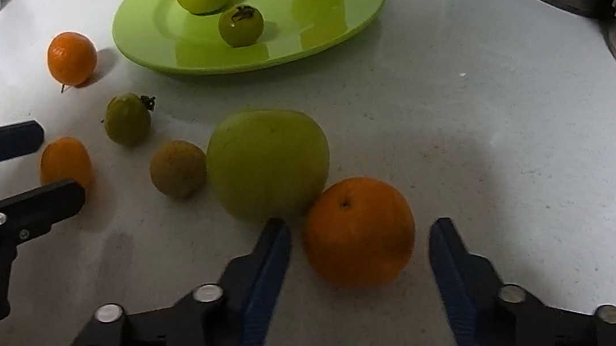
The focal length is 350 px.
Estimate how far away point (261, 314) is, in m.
0.08
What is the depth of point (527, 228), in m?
0.15
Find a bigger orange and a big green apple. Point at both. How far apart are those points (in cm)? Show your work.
Bigger orange: at (358, 231), depth ≈ 11.2 cm
Big green apple: at (267, 164), depth ≈ 11.8 cm
Gap in the image plane ≈ 3.8 cm
Depth gap = 11.8 - 11.2 = 0.6 cm
Distance = √(gap in the image plane² + depth gap²) = √(3.8² + 0.6²) = 3.8 cm
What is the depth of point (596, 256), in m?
0.14
